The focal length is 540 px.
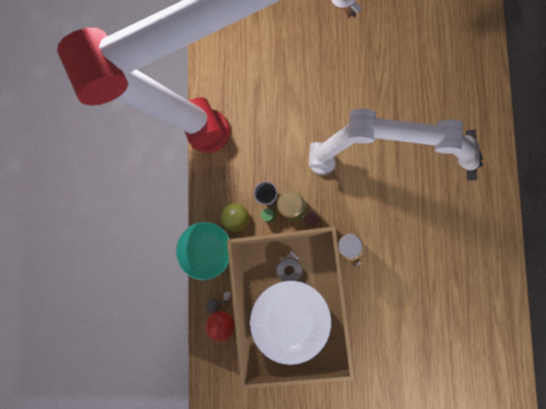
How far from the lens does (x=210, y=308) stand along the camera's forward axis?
1.549 m

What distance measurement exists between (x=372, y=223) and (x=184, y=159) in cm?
106.7

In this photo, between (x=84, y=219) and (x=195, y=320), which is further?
(x=84, y=219)

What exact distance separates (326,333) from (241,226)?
1.256 ft

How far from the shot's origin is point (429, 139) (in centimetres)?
114.1

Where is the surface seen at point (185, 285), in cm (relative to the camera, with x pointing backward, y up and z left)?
(-226.2, -34.4, 36.9)

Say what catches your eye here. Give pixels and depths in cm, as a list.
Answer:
- bowl (203,250): 161.1 cm
- jar (351,246): 141.0 cm
- cup (266,193): 160.0 cm

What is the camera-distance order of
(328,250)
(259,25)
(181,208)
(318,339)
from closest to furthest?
(318,339) < (328,250) < (259,25) < (181,208)

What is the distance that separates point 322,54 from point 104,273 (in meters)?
1.354

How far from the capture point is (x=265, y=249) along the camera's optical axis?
158.1 centimetres

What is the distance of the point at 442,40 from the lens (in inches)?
61.97

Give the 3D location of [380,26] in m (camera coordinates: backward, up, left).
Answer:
(-1.610, 0.534, -0.324)

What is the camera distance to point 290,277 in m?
1.531

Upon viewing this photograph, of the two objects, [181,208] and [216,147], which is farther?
[181,208]

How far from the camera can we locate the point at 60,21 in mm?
2523

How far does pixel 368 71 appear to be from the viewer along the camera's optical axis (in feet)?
5.247

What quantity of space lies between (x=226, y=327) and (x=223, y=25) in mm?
827

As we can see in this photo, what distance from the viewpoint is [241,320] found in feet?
4.860
